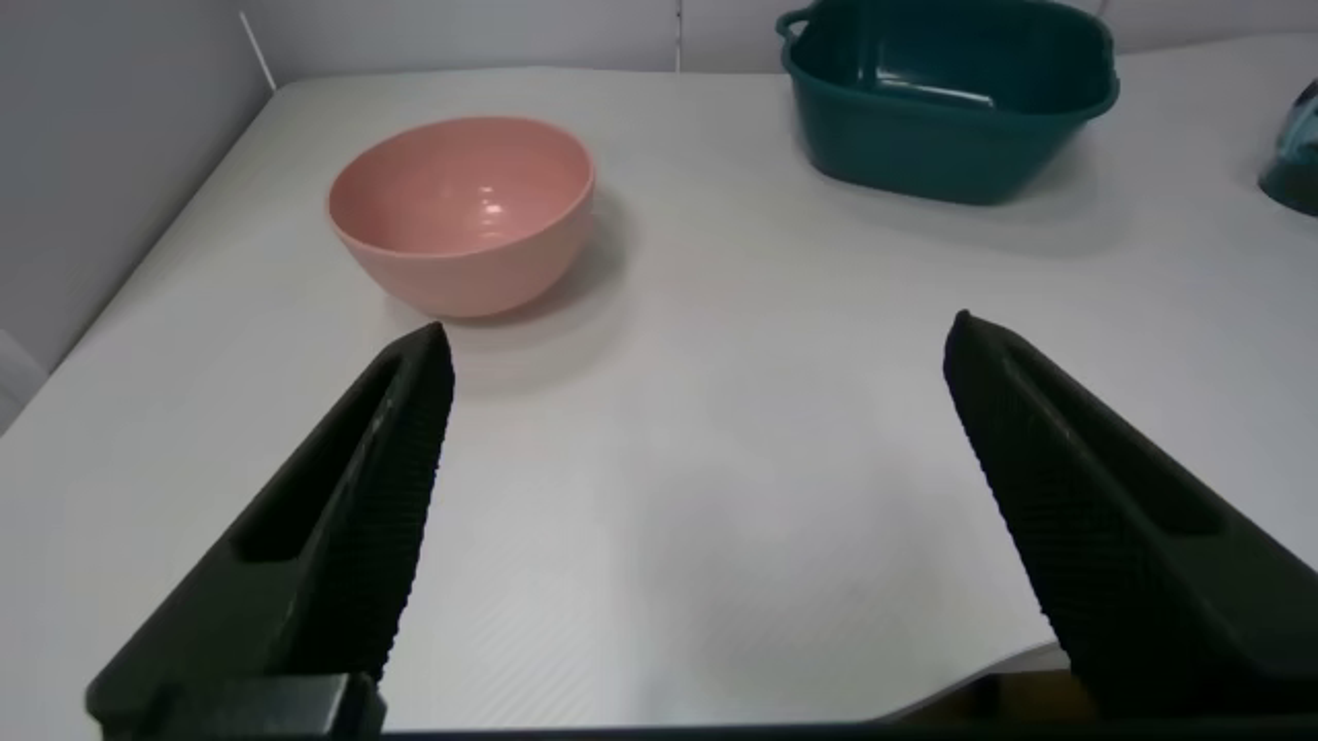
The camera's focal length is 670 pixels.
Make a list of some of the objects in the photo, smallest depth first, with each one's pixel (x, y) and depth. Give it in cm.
- pink bowl: [466, 217], 43.8 cm
- teal plastic basin: [935, 99], 54.6 cm

